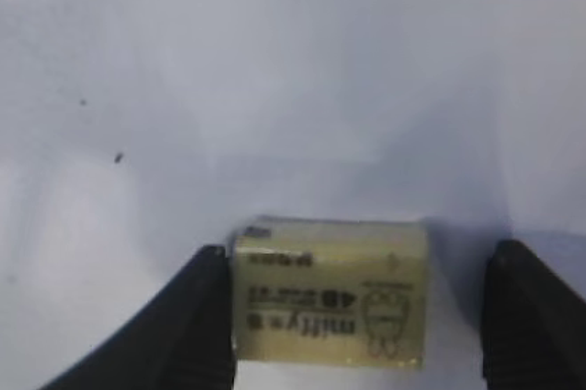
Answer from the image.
- the eraser from fingertips, gripper axes: Left by 5 millimetres / down by 2 millimetres / back by 10 millimetres.
